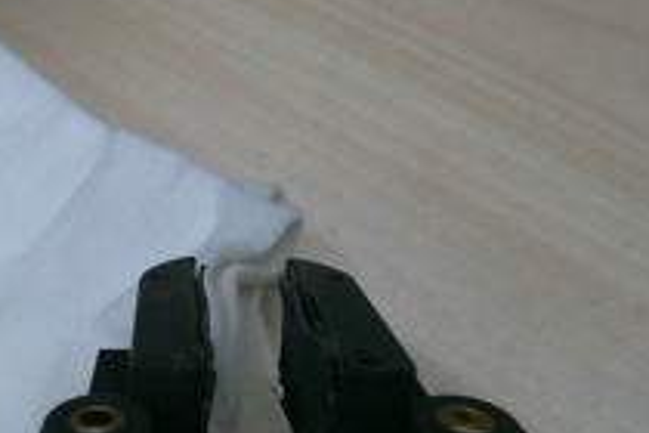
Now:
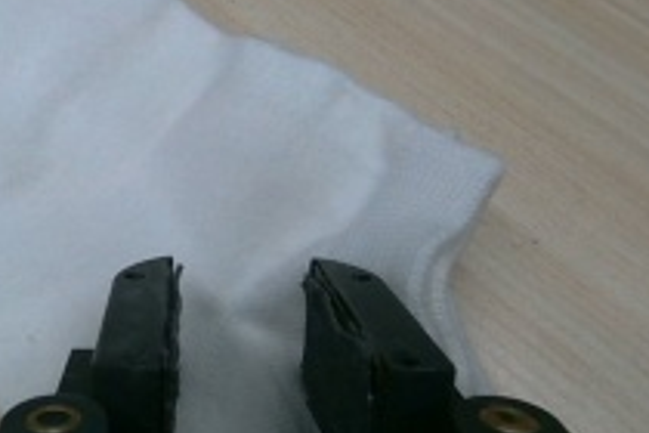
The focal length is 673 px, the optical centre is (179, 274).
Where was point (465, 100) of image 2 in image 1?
[282, 128]
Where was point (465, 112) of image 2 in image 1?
[282, 138]
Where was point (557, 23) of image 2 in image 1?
[356, 56]
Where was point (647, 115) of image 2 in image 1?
[424, 121]
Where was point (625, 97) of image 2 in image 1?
[408, 108]
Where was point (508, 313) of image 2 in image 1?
hidden
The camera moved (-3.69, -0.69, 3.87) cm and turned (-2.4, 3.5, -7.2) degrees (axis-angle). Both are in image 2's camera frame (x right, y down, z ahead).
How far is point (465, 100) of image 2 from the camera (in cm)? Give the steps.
Same point in image 1: (282, 128)
Lens distortion: small
Without the rotation = (282, 128) rotated by (2.4, -3.5, 7.2) degrees = (260, 111)
Parallax in x = 260 − 465 = -205 px
Pixels from centre = 260 − 179 = 81 px
Depth = (focal length × move right − pixels from centre × move ahead) ÷ parallax = (673 × (-3.69) − 81 × 3.87) ÷ (-205) = (-2483.37 − 313.47) ÷ (-205) = -2796.84 ÷ (-205) = 13.6 cm
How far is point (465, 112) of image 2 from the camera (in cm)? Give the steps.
Same point in image 1: (282, 138)
Lens distortion: small
Without the rotation = (282, 138) rotated by (2.4, -3.5, 7.2) degrees = (259, 121)
Parallax in x = 259 − 465 = -206 px
Pixels from centre = 259 − 179 = 80 px
Depth = (focal length × move right − pixels from centre × move ahead) ÷ parallax = (673 × (-3.69) − 80 × 3.87) ÷ (-206) = (-2483.37 − 309.6) ÷ (-206) = -2792.97 ÷ (-206) = 13.6 cm
